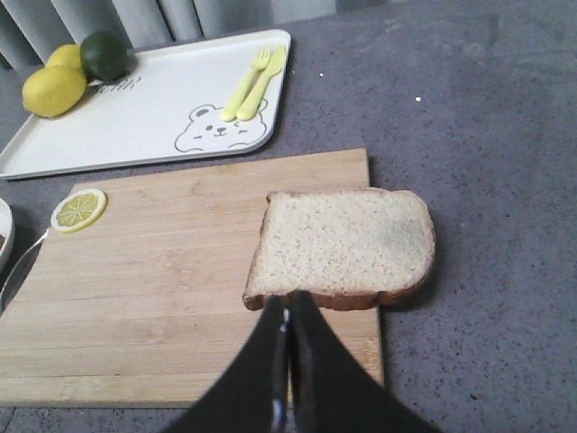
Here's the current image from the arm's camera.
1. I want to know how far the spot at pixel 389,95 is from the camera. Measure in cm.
Around 51.0cm.
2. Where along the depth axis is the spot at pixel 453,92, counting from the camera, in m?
Around 0.487m.
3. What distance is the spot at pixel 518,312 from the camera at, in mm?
Around 308mm.
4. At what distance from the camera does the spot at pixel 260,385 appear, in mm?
Around 73mm.
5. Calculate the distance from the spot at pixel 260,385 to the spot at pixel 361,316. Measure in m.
Around 0.254m.
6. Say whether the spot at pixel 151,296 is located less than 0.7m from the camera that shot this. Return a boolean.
True
